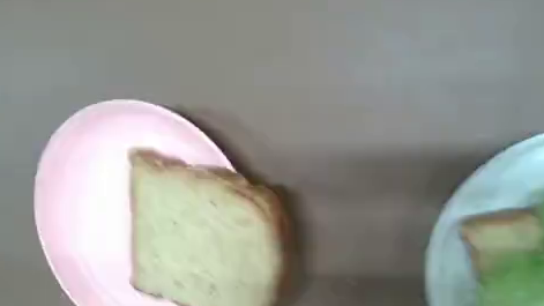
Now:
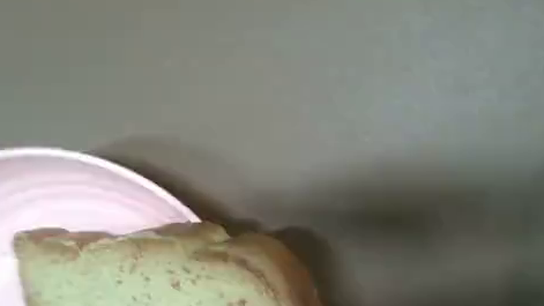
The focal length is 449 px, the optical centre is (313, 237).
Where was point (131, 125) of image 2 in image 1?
[201, 96]
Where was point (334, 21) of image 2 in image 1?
[334, 68]
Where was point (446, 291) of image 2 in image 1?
[364, 238]
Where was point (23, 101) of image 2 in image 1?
[135, 63]
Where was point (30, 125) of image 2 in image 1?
[136, 79]
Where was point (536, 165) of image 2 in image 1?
[427, 179]
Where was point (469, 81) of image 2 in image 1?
[401, 123]
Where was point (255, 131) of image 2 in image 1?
[276, 120]
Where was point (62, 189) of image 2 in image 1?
[153, 128]
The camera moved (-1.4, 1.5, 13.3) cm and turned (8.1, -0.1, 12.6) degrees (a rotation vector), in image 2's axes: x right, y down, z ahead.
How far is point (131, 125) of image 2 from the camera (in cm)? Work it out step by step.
Match in image 1: (201, 96)
Lens distortion: small
With the camera's turn undone = (201, 96) rotated by (-8.1, 0.1, -12.6) degrees = (185, 189)
Shift in y = 189 − 125 = 64 px
Pixels from centre = 189 − 237 = -48 px
Depth = (focal length × move down − pixels from centre × move ahead) / shift = (449 × 1.5 − (-48) × 13.3) / 64 = (673.5 − (-638.4)) / 64 = 1311.9 / 64 = 20.5 cm
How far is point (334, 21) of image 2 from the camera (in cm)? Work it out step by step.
Match in image 1: (334, 68)
Lens distortion: small
With the camera's turn undone = (334, 68) rotated by (-8.1, 0.1, -12.6) degrees = (305, 136)
Shift in y = 136 − 21 = 115 px
Pixels from centre = 136 − 237 = -101 px
Depth = (focal length × move down − pixels from centre × move ahead) / shift = (449 × 1.5 − (-101) × 13.3) / 115 = (673.5 − (-1343.3)) / 115 = 2016.8 / 115 = 17.5 cm
